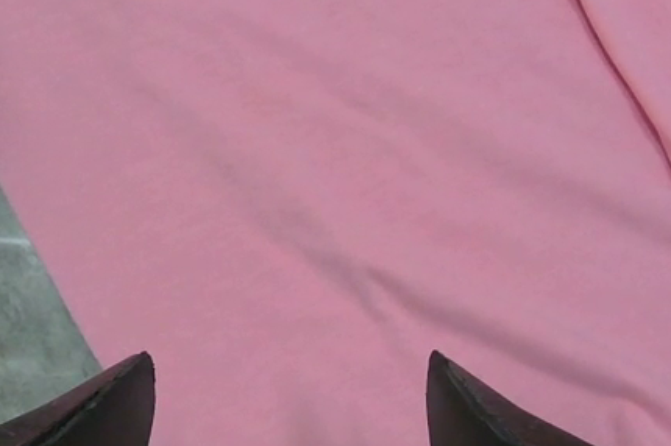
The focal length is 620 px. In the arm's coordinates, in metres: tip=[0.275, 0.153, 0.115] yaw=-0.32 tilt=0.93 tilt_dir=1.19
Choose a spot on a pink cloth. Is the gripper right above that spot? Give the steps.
Pink cloth: pixel (308, 156)
Spot straight below the gripper: (280, 353)
Gap right in the image ≈ 0.012 m
Gap up in the image ≈ 0.083 m
Image right, in the arm's axes = (cos(yaw), sin(yaw)) = (cos(-0.32), sin(-0.32)) = (0.949, -0.315)
Image up, in the arm's axes = (-sin(yaw), cos(yaw)) = (0.315, 0.949)
Move = gap right × image right + gap up × image up = 0.012 × (0.949, -0.315) + 0.083 × (0.315, 0.949) = (0.038, 0.075) m
Goal = tip + move = (0.275, 0.153) + (0.038, 0.075) = (0.313, 0.228) m
Length of the move = √(0.038² + 0.075²) = 0.084 m
Lined up (within 0.02 m)? 0.084 ≥ 0.02, so no
